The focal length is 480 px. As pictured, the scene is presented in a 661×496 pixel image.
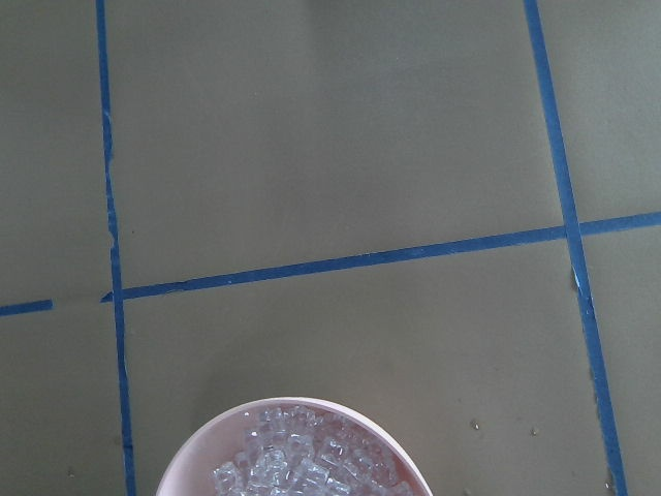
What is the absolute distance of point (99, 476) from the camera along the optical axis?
442 mm

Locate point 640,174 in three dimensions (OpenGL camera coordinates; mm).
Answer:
(241, 56, -371)

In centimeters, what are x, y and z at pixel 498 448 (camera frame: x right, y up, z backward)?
(13.1, -15.9, -37.5)

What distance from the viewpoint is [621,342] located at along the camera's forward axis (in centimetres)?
36.4

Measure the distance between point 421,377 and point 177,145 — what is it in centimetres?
30.8

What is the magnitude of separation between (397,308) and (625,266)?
17.9 centimetres

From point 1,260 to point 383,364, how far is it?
0.398m

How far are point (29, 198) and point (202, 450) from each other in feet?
1.055

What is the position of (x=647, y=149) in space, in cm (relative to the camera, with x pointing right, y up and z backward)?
(24.7, 7.6, -37.2)

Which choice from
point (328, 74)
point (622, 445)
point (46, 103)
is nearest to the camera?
point (622, 445)

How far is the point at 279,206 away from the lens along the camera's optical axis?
429 mm

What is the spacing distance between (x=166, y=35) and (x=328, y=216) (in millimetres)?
246

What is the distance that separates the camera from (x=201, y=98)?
1.491 ft

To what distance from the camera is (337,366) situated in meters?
0.406

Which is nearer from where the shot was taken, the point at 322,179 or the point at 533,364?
the point at 533,364

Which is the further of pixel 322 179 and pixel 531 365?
pixel 322 179

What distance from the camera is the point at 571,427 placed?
1.200 ft

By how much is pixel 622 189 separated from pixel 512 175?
0.271 ft

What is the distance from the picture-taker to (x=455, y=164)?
15.76 inches

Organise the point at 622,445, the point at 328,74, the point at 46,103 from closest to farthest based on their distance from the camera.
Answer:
the point at 622,445, the point at 328,74, the point at 46,103

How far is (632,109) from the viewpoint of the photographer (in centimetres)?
37.7

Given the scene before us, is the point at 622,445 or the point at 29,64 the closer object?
the point at 622,445

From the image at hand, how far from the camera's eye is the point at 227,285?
0.432 meters
